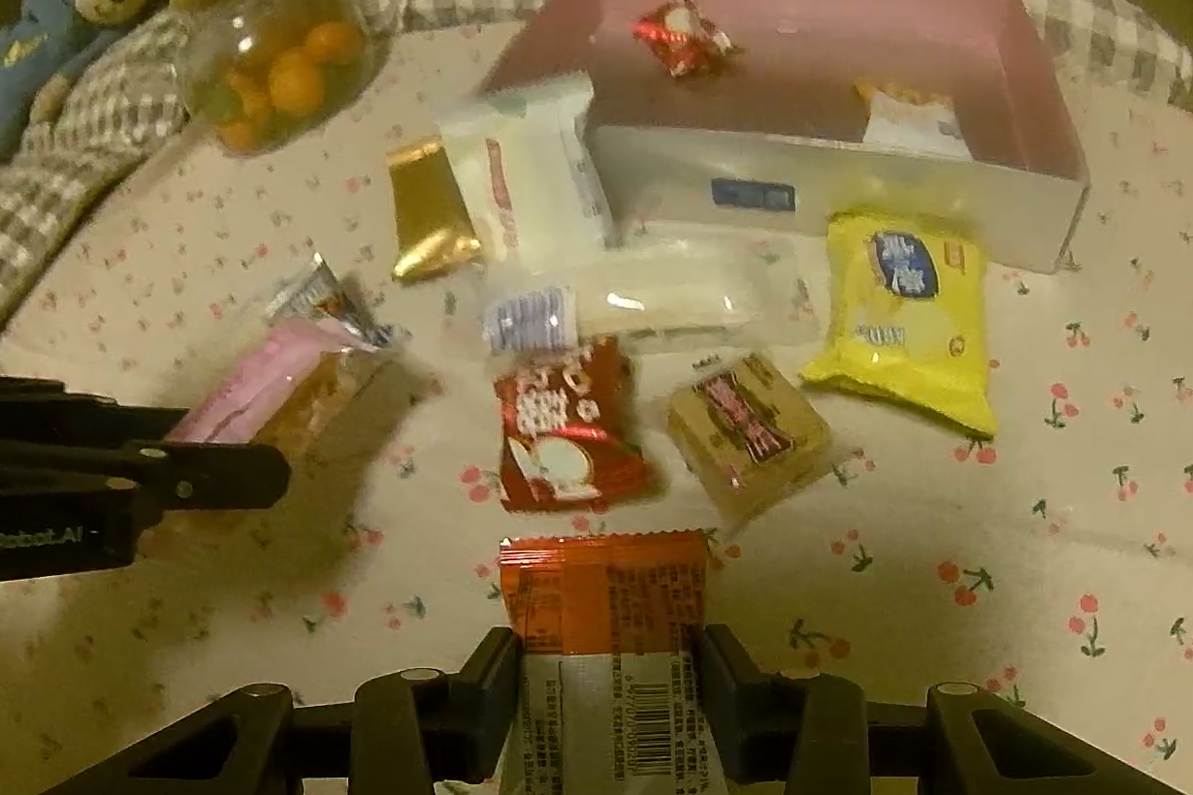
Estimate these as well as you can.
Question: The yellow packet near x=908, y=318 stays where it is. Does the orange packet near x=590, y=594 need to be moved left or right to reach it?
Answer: Right.

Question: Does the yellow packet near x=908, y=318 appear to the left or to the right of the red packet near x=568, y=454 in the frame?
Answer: Right.

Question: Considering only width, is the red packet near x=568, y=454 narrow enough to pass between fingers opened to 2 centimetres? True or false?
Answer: False.

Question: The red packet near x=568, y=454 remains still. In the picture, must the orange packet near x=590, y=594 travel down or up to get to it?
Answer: Up.

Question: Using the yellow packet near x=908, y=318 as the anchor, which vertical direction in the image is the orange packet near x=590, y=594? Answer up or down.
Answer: Down.

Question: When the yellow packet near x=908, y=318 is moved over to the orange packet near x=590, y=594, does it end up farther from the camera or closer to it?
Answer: Closer.

